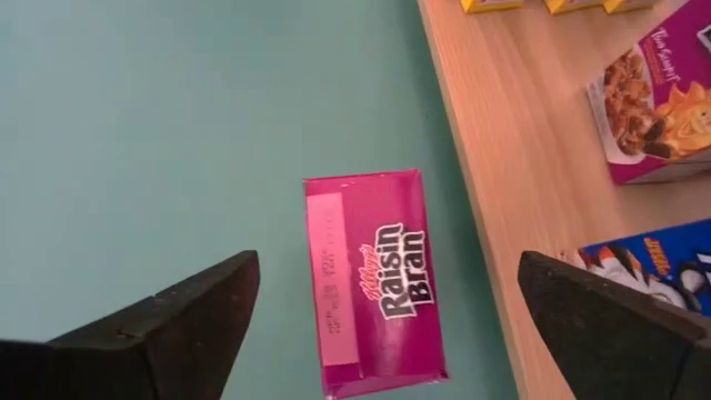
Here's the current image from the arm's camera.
In a straight line, how far is the blue cereal box at <656, 261> from the fingertips? 115 mm.
How far laterally do the gripper fingers have to travel to be aligned with the pink Raisin Bran box at <381, 353>? 3 mm left.
distance camera the pink Raisin Bran box at <381, 353> 107 mm.
